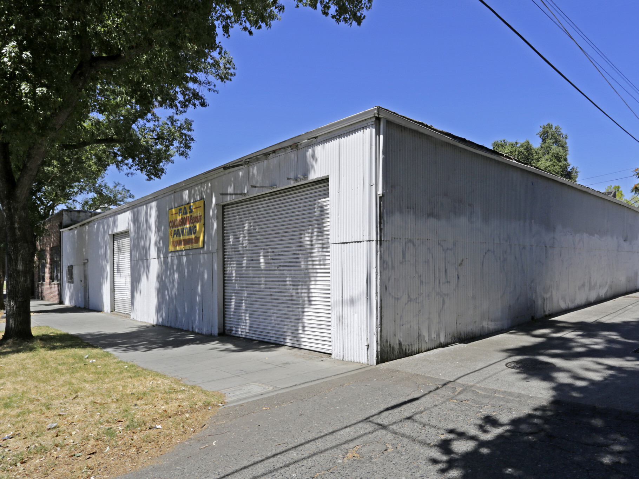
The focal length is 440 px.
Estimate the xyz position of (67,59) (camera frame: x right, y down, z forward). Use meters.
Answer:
(-5.74, -4.10, 10.28)

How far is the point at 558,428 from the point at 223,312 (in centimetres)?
930

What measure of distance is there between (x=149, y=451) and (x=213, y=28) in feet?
30.2

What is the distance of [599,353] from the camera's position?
25.7 feet

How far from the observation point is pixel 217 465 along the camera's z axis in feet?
13.7

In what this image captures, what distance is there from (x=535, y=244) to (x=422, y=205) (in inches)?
223

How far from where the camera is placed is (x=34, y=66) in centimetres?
947

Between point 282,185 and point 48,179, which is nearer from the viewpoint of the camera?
point 282,185

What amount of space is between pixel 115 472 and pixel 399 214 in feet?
19.3

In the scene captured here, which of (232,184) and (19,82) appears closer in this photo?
(19,82)

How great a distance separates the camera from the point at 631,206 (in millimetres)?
20145

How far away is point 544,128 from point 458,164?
3479 centimetres

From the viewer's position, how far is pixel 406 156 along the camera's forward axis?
8457 mm

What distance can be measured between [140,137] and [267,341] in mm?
12105

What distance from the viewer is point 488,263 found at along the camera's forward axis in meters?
10.5

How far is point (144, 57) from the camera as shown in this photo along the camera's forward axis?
11.2 meters

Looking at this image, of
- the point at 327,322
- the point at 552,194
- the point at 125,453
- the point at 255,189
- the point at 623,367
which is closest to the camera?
the point at 125,453

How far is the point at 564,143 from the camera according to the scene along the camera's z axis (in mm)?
38580

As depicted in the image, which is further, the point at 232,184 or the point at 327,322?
the point at 232,184

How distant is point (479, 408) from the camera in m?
5.27

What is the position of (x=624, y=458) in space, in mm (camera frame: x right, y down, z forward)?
(2638, 1889, 3767)

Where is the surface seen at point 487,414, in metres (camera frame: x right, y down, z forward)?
(1.93, 2.01, 5.06)

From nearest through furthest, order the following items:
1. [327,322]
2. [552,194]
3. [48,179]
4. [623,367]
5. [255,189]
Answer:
1. [623,367]
2. [327,322]
3. [255,189]
4. [552,194]
5. [48,179]
